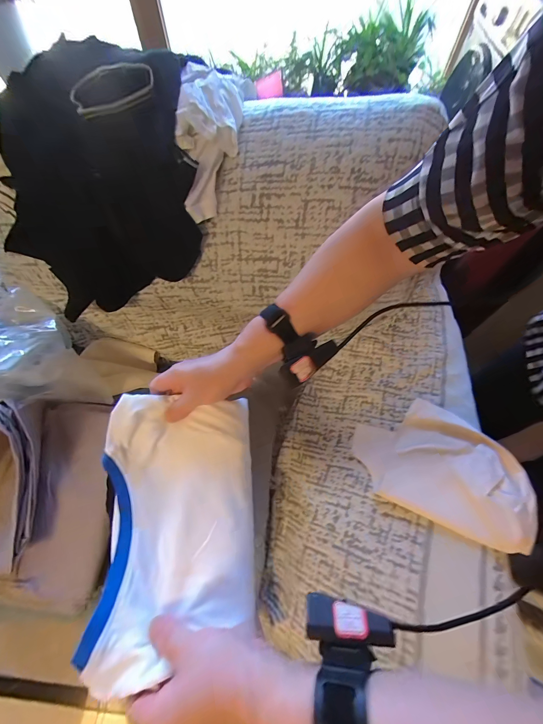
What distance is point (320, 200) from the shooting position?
478 millimetres

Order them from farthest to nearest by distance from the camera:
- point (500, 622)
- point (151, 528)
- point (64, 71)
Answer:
point (64, 71) > point (500, 622) > point (151, 528)

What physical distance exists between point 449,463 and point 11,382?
77.7 cm

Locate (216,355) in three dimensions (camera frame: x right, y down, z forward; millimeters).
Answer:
(-67, -8, 347)

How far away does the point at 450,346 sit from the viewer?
614 millimetres

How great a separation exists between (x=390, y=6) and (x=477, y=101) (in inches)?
97.19

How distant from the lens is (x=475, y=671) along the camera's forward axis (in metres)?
0.38

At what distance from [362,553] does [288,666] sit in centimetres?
27.9

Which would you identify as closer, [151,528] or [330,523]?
[151,528]

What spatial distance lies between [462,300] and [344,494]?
637 mm

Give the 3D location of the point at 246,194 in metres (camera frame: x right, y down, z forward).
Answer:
(-0.041, -0.282, 0.480)

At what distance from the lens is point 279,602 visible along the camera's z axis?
0.53 metres

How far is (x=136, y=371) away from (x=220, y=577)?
488 mm

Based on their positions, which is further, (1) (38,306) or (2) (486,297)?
(2) (486,297)

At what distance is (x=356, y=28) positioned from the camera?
1706 mm

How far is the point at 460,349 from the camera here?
0.61m

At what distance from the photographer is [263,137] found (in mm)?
479

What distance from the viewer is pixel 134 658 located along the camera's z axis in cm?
24.9

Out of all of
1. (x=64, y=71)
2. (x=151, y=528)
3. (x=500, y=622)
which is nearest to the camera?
(x=151, y=528)

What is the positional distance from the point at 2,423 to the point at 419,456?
2.232 feet

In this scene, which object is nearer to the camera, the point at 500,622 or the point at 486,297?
the point at 500,622

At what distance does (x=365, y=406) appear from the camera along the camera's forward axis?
1.892ft

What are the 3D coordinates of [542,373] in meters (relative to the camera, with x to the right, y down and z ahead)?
(0.454, 0.020, 0.478)
